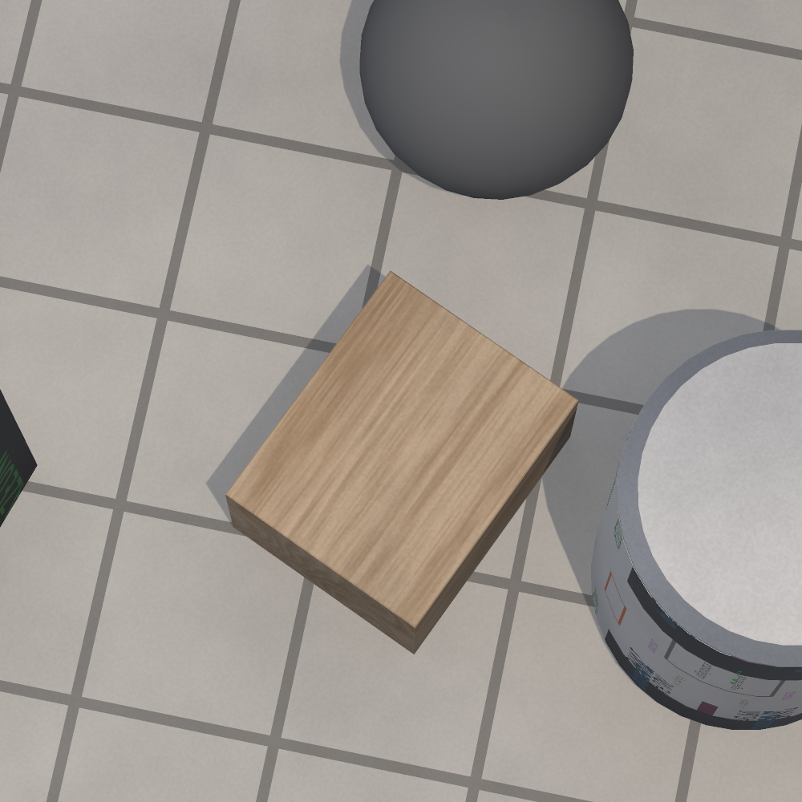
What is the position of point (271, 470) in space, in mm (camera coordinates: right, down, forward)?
(-30, 16, 800)

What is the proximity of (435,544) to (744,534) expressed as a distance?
0.313ft

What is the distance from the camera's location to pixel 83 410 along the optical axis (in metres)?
0.845

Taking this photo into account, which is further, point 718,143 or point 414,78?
point 718,143

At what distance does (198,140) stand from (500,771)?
0.578 feet

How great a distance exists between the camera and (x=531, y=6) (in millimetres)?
800

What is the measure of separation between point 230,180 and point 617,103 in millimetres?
104

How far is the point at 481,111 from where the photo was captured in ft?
2.628

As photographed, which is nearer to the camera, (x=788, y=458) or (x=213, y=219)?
(x=788, y=458)

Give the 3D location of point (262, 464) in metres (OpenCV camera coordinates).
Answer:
(-0.032, 0.015, 0.801)

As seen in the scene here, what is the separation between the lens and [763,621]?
0.723 metres

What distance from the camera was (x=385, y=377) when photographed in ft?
2.642

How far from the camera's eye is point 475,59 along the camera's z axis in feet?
2.619

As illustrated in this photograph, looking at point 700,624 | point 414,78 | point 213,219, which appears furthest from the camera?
point 213,219

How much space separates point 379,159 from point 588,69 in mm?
76

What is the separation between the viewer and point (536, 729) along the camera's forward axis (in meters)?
0.828

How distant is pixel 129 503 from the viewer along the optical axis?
2.756 ft
